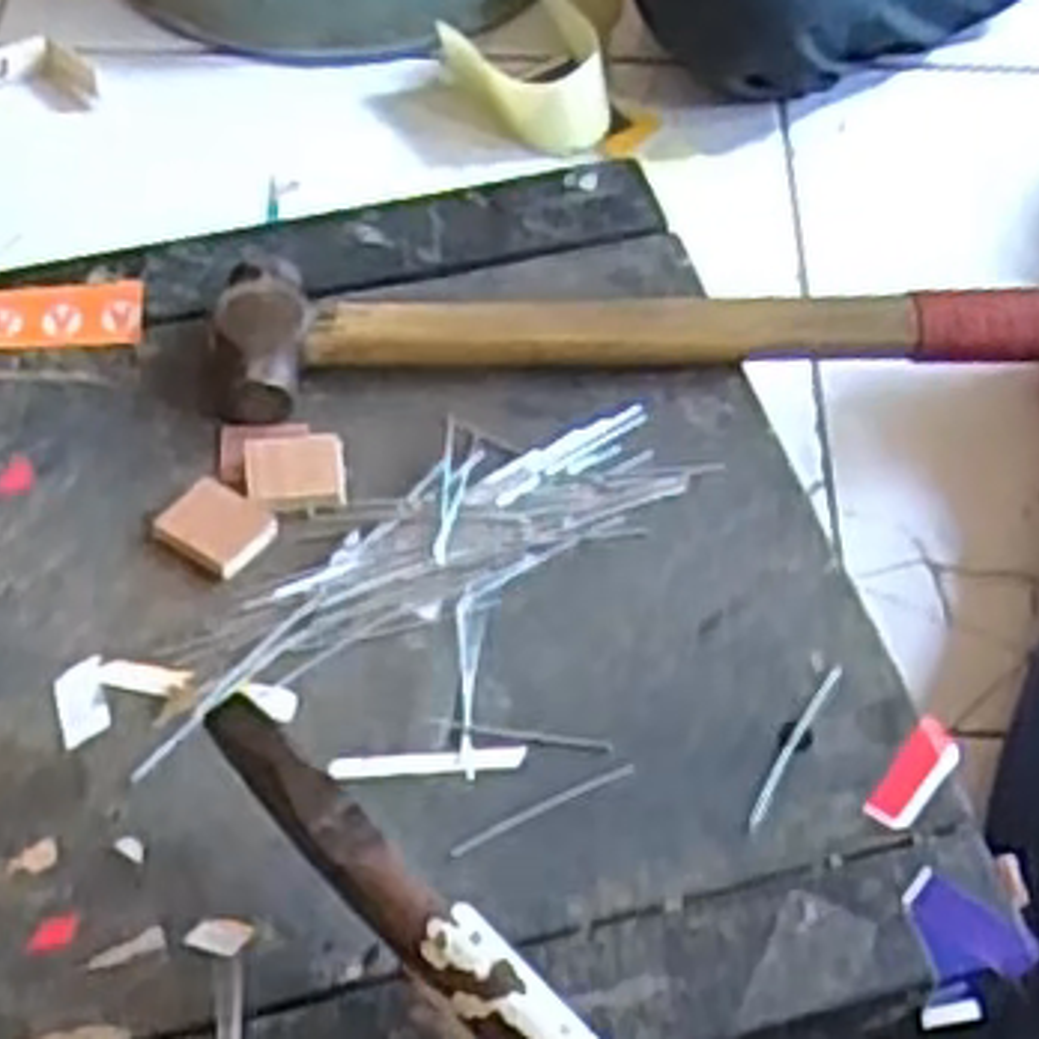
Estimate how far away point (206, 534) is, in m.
0.445
